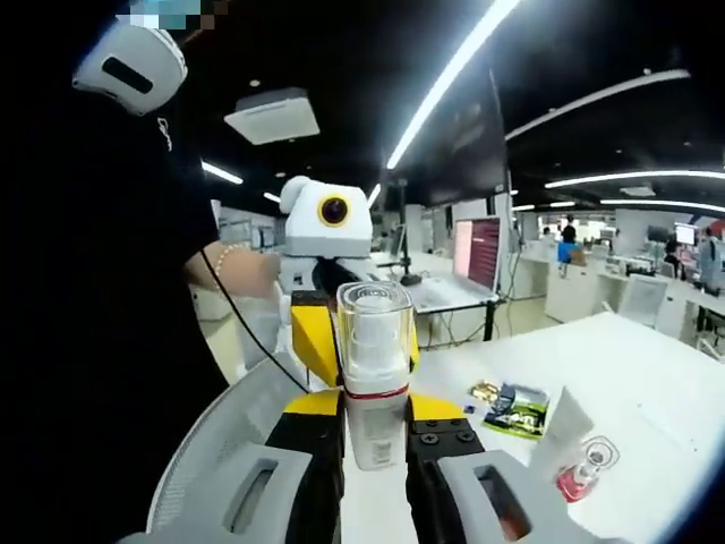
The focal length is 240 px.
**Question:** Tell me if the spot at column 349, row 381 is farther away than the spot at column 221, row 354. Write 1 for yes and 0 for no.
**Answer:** 0

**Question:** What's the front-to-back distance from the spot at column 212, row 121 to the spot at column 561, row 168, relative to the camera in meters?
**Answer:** The spot at column 561, row 168 is farther from the camera than the spot at column 212, row 121 by 1.57 m.

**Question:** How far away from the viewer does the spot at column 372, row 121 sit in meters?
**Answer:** The spot at column 372, row 121 appears at a camera distance of 2.80 m.

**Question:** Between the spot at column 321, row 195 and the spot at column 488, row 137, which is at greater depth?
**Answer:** Between the spot at column 488, row 137 and the spot at column 321, row 195, the one that lies farther from the camera is the spot at column 488, row 137.

